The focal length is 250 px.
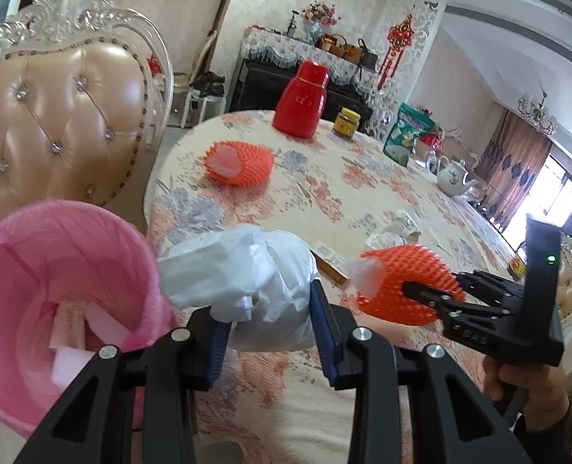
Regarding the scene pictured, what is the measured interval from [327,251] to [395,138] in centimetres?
82.4

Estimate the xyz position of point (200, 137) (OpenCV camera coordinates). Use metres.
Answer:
(-0.188, -0.211, 0.506)

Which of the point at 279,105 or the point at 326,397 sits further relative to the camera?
the point at 279,105

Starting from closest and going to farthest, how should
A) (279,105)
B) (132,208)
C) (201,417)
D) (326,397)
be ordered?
(201,417), (326,397), (132,208), (279,105)

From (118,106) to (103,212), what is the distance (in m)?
0.312

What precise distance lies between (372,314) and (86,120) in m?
0.543

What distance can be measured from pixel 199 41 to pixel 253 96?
6.230 ft

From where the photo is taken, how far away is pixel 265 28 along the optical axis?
1857 mm

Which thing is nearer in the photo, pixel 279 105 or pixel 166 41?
pixel 279 105

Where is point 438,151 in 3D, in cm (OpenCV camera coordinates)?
(250.8, -129.3, 338.5)

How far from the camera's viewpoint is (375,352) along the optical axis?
7.0 centimetres

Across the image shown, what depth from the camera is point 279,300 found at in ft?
0.343

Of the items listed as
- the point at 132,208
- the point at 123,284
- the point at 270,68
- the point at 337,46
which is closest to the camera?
the point at 123,284

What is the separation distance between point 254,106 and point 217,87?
415 millimetres

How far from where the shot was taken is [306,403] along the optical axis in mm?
184

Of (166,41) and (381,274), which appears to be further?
(166,41)

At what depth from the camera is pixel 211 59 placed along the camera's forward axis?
2104 millimetres

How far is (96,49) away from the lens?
0.270m

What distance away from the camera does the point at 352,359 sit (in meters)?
0.073

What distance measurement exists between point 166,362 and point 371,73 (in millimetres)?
3152

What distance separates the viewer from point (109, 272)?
0.253 meters

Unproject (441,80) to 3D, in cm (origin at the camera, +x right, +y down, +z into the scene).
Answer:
(269.1, -253.0, 305.9)

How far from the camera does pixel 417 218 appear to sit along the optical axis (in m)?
0.588
